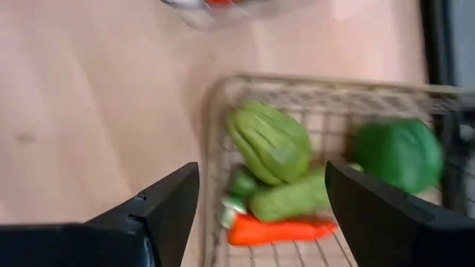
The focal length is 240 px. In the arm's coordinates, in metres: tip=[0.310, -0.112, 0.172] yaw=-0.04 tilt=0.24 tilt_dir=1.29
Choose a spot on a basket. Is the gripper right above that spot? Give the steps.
Basket: at (332, 106)
Going straight down, the gripper lands at: (241, 137)
Error right in the image ≈ 0.113 m
Error up in the image ≈ 0.029 m
Image right, in the arm's axes = (cos(yaw), sin(yaw)) = (cos(-0.04), sin(-0.04)) = (0.999, -0.040)
Image up, in the arm's axes = (-sin(yaw), cos(yaw)) = (0.040, 0.999)
Move = error right * image right + error up * image up = 0.113 * (0.999, -0.040) + 0.029 * (0.040, 0.999) = (0.114, 0.024) m
Target = tip + move = (0.310, -0.112) + (0.114, 0.024) = (0.424, -0.088) m
Length of the move = sqrt(0.114^2 + 0.024^2) = 0.116 m
Lined up (within 0.02 m)? 0.116 >= 0.02, so no
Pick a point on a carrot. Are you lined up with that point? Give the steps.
Carrot: at (251, 233)
Going straight down, the gripper lands at: (241, 137)
Error right in the image ≈ 0.015 m
Error up in the image ≈ -0.114 m
Image right, in the arm's axes = (cos(yaw), sin(yaw)) = (cos(-0.04), sin(-0.04)) = (0.999, -0.040)
Image up, in the arm's axes = (-sin(yaw), cos(yaw)) = (0.040, 0.999)
Move = error right * image right + error up * image up = 0.015 * (0.999, -0.040) + (-0.114) * (0.040, 0.999) = (0.010, -0.114) m
Target = tip + move = (0.310, -0.112) + (0.010, -0.114) = (0.320, -0.226) m
Length of the move = sqrt(0.010^2 + (-0.114)^2) = 0.114 m
Lined up (within 0.02 m)? 0.114 >= 0.02, so no
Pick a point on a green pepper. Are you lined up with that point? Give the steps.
Green pepper: at (398, 150)
Going straight down, the gripper lands at: (241, 137)
Error right in the image ≈ 0.157 m
Error up in the image ≈ -0.014 m
Image right, in the arm's axes = (cos(yaw), sin(yaw)) = (cos(-0.04), sin(-0.04)) = (0.999, -0.040)
Image up, in the arm's axes = (-sin(yaw), cos(yaw)) = (0.040, 0.999)
Move = error right * image right + error up * image up = 0.157 * (0.999, -0.040) + (-0.014) * (0.040, 0.999) = (0.156, -0.020) m
Target = tip + move = (0.310, -0.112) + (0.156, -0.020) = (0.466, -0.132) m
Length of the move = sqrt(0.156^2 + (-0.020)^2) = 0.157 m
Lined up (within 0.02 m)? 0.157 >= 0.02, so no
